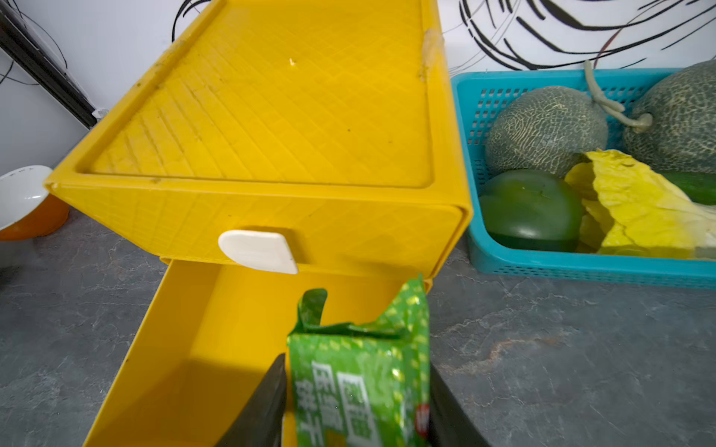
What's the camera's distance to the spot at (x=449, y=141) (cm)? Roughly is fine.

11 centimetres

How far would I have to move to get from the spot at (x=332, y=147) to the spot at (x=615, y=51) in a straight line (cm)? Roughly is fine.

43 centimetres

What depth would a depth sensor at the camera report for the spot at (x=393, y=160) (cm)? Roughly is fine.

10 centimetres

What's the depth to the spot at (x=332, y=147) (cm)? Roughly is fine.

11 centimetres

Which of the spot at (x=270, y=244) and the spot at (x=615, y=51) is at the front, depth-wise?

the spot at (x=270, y=244)

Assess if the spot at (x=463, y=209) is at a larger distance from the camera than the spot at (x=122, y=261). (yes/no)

no

